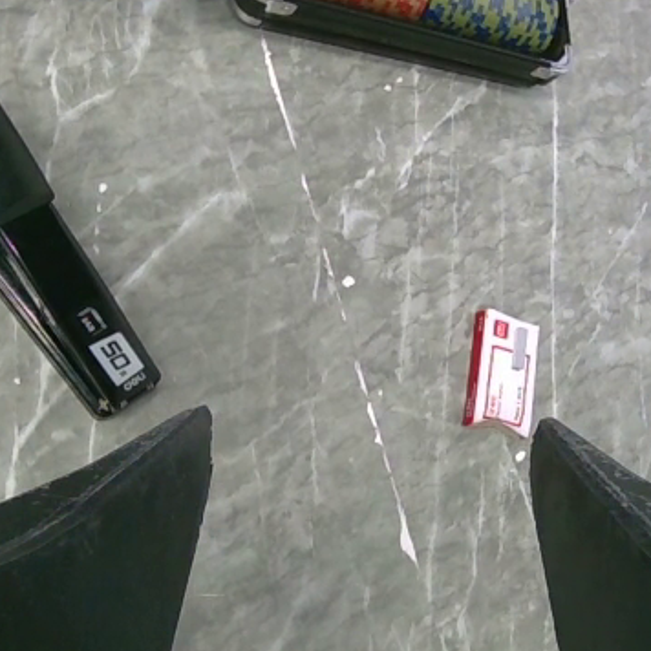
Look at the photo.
The physical length of the small box comes to roughly 6.3 cm.
The stapler has a depth from the camera of 25.0 cm.
From the stapler at [0, 220] to the small box at [505, 372] it is 26.1 cm.
